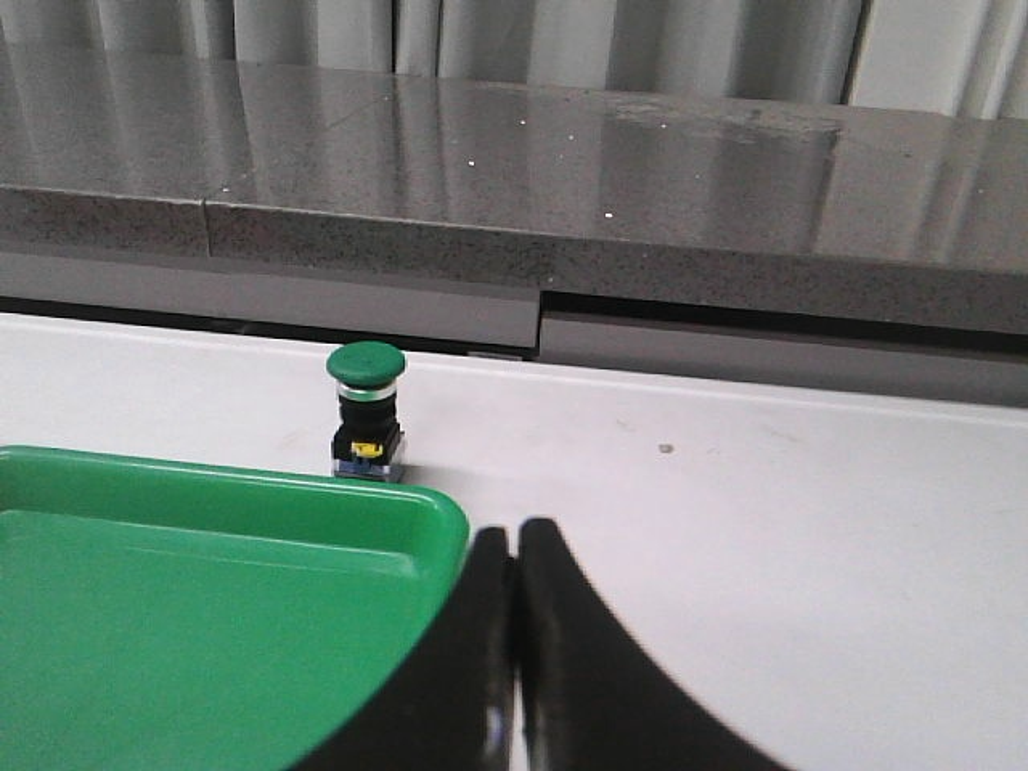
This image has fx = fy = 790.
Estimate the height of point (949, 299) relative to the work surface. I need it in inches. 3.0 in
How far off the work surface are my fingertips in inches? 7.0 in
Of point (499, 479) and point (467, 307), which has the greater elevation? Point (467, 307)
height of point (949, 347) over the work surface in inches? 1.4 in
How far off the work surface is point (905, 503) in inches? 0.0 in
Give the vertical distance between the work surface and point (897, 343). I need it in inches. 1.4 in
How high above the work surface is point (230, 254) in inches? 2.5 in
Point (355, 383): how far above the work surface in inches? 2.8 in
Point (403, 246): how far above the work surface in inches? 3.1 in
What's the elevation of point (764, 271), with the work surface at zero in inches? 3.3 in
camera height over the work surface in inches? 10.3 in
